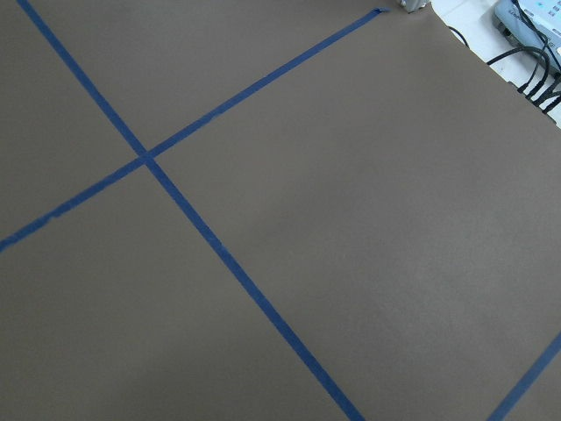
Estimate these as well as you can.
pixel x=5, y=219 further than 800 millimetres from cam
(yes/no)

No.

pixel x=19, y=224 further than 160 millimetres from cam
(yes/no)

Yes.

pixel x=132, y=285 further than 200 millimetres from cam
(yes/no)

Yes.

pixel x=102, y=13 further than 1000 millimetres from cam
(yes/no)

No.

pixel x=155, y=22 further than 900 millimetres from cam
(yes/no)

No.

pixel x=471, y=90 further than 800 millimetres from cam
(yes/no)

No.

